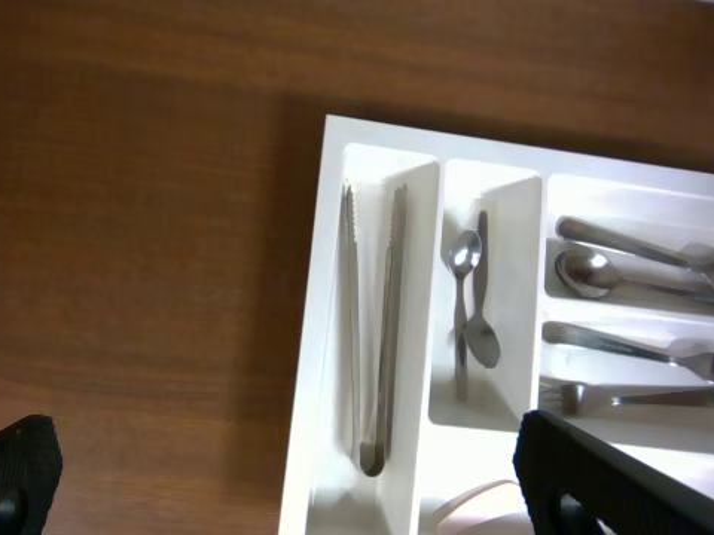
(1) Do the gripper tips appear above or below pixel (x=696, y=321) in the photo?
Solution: below
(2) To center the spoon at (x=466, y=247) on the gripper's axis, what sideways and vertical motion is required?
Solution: 145 mm to the right / 89 mm down
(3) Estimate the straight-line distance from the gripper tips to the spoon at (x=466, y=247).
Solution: 344 mm
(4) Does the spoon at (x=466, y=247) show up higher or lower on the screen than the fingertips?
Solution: higher
